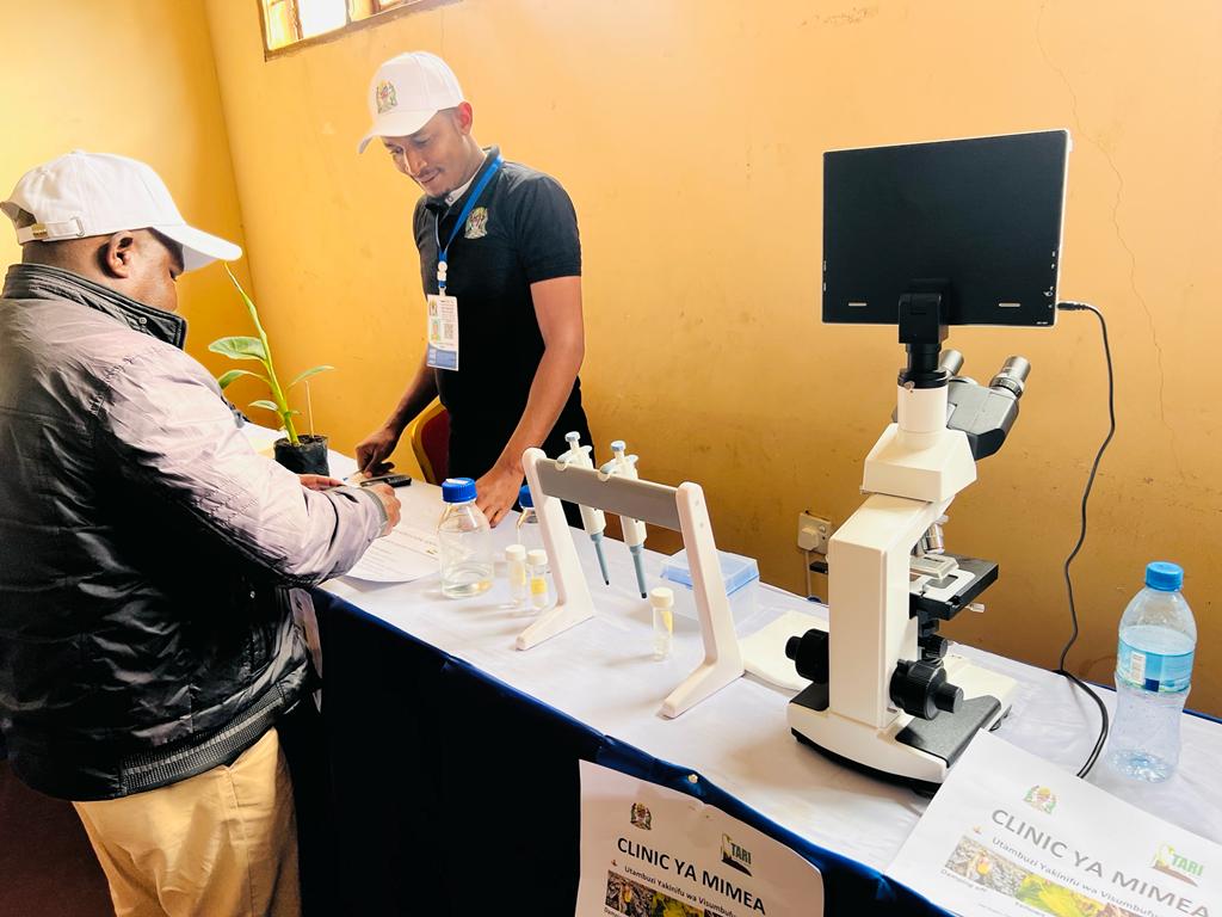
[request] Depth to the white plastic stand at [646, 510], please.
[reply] approximately 1097 mm
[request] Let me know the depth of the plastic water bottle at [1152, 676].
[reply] approximately 964 mm
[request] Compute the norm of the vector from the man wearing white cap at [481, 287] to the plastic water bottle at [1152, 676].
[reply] approximately 1158 mm
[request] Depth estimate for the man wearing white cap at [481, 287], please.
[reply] approximately 1719 mm
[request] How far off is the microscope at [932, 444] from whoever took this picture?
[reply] approximately 973 mm
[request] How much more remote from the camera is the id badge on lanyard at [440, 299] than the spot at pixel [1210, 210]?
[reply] approximately 413 mm
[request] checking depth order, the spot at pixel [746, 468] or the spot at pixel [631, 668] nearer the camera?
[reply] the spot at pixel [631, 668]
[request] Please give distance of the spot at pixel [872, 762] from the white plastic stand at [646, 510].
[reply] approximately 338 mm
